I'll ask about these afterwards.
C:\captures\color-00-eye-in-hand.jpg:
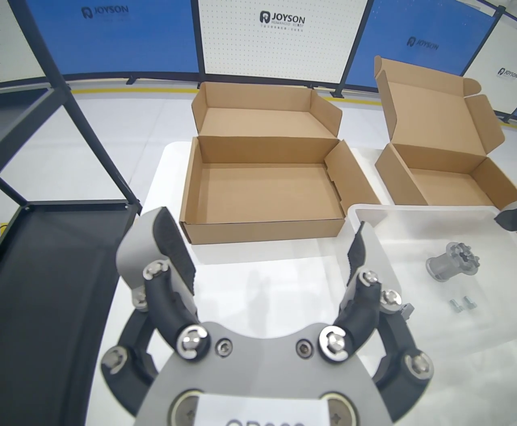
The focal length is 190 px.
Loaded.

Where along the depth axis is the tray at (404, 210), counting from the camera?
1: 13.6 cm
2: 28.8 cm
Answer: 2
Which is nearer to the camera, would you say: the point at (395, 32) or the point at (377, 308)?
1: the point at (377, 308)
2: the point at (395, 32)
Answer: 1
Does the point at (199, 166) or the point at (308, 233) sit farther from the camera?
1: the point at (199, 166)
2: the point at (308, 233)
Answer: 1
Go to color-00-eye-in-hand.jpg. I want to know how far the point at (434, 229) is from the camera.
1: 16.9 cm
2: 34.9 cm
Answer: 2
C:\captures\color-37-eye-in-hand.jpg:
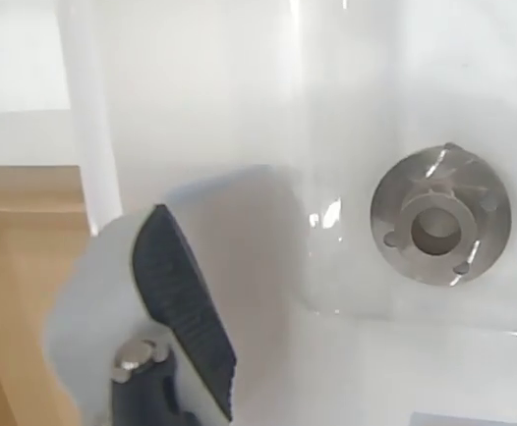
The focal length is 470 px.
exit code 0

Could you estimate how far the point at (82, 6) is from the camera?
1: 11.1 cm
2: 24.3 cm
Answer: 1
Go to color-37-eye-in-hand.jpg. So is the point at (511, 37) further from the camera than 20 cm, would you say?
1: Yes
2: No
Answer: 2
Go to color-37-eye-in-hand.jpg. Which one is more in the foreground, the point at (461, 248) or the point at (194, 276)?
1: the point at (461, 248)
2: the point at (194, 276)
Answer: 2
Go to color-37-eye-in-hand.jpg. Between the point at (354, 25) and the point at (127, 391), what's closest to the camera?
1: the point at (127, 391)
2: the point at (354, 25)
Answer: 1
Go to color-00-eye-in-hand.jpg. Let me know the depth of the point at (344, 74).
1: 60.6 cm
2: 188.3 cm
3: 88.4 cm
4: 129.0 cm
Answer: 2
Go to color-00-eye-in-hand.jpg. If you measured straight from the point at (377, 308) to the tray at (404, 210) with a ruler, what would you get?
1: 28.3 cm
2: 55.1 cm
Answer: 1
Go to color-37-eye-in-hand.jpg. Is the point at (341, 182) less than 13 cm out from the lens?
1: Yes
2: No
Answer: 2
